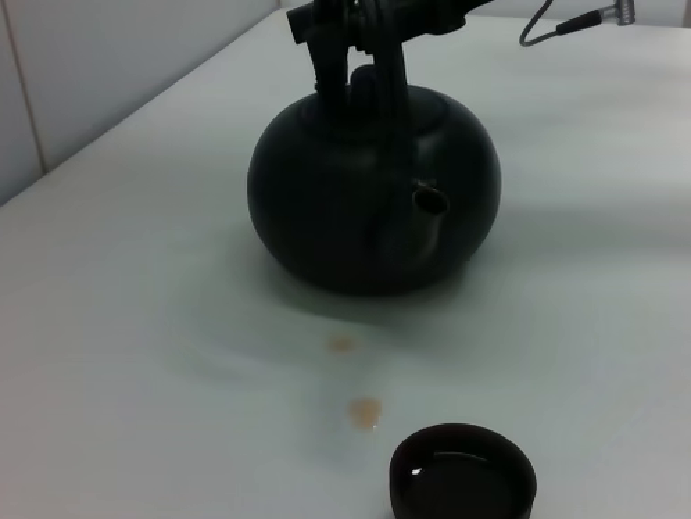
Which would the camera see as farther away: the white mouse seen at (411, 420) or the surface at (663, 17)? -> not in the image
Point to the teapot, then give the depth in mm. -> (369, 207), 406 mm
